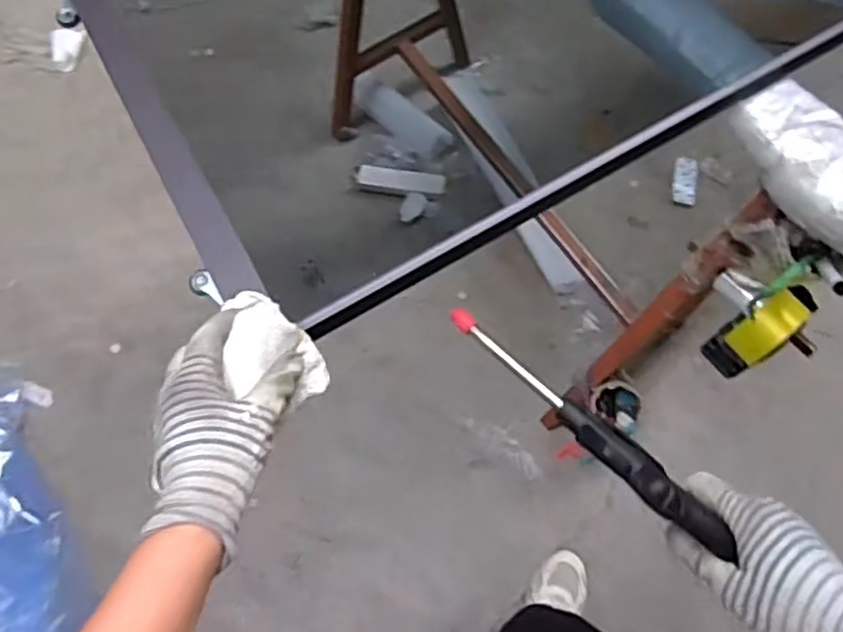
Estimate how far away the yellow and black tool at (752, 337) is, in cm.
94.5
